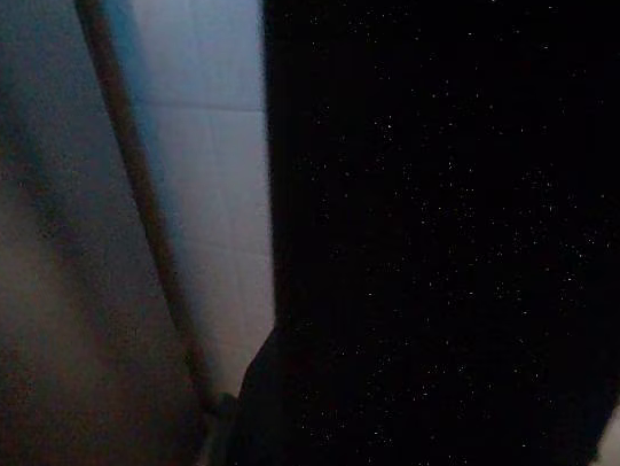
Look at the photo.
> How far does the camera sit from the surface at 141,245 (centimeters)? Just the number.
67.1
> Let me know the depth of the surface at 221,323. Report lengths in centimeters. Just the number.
82.3
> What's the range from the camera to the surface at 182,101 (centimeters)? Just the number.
61.6
